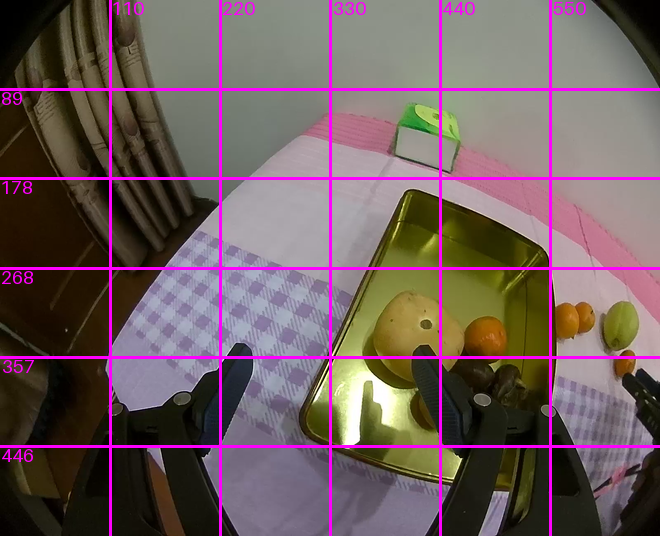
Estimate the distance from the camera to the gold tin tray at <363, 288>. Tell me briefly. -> I'd say 7.2 inches.
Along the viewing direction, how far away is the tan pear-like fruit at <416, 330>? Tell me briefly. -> The depth is 6.2 inches.
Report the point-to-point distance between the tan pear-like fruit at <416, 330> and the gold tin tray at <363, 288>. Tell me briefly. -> About 1.9 inches apart.
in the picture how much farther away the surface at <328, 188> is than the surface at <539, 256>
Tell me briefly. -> I'd say 4.0 inches.
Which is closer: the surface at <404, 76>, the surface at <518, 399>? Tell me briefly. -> Pretty sure it's the surface at <518, 399>.
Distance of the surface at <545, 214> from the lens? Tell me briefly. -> The depth is 11.9 inches.
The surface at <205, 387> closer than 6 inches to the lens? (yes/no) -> yes
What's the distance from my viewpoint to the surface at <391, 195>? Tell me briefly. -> Roughly 11.7 inches.
